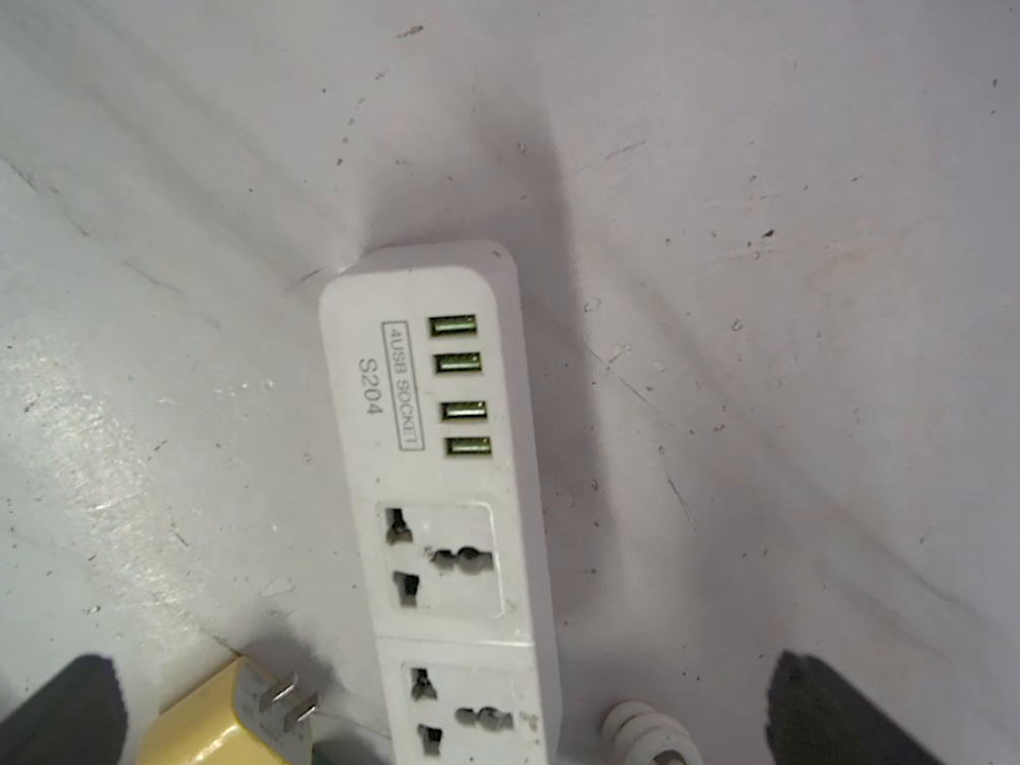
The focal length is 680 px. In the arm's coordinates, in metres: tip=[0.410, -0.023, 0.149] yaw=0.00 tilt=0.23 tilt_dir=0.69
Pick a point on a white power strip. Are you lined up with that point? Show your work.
White power strip: pixel (420, 315)
Spot straight below the gripper: (401, 408)
Offset right in the picture ~ 0.005 m
Offset up in the picture ~ 0.023 m
Picture right, in the arm's axes = (cos(yaw), sin(yaw)) = (cos(0.00), sin(0.00)) = (1.000, 0.000)
Picture up, in the arm's axes = (-sin(yaw), cos(yaw)) = (0.000, 1.000)
Move = offset right * picture right + offset up * picture up = 0.005 * (1.000, 0.000) + 0.023 * (0.000, 1.000) = (0.005, 0.023) m
Goal = tip + move = (0.410, -0.023) + (0.005, 0.023) = (0.415, 0.000) m
Distance to move = sqrt(0.005**2 + 0.023**2) = 0.024 m
Lined up (within 0.02 m)? 0.024 >= 0.02, so no
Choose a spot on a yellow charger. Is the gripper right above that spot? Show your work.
Yellow charger: pixel (224, 750)
Spot straight below the gripper: (401, 408)
Offset right in the picture ~ -0.060 m
Offset up in the picture ~ -0.124 m
Picture right, in the arm's axes = (cos(yaw), sin(yaw)) = (cos(0.00), sin(0.00)) = (1.000, 0.000)
Picture up, in the arm's axes = (-sin(yaw), cos(yaw)) = (0.000, 1.000)
Move = offset right * picture right + offset up * picture up = -0.060 * (1.000, 0.000) + (-0.124) * (0.000, 1.000) = (-0.060, -0.124) m
Goal = tip + move = (0.410, -0.023) + (-0.060, -0.124) = (0.350, -0.147) m
Distance to move = sqrt((-0.060)**2 + (-0.124)**2) = 0.138 m
Lined up (within 0.02 m)? 0.138 >= 0.02, so no
